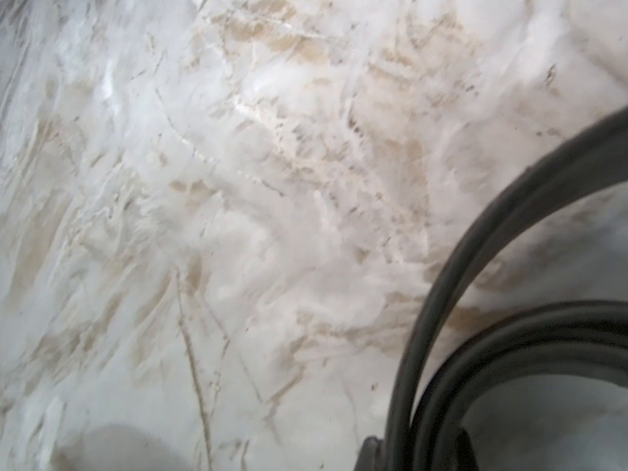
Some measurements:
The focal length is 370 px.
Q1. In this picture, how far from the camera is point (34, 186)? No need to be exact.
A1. approximately 0.24 m

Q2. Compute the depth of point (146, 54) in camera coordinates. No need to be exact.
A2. approximately 0.21 m

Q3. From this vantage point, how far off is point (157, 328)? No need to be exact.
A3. approximately 0.16 m

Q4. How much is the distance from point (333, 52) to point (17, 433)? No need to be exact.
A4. approximately 0.20 m

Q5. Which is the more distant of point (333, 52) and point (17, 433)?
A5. point (17, 433)

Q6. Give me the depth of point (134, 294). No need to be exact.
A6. approximately 0.17 m

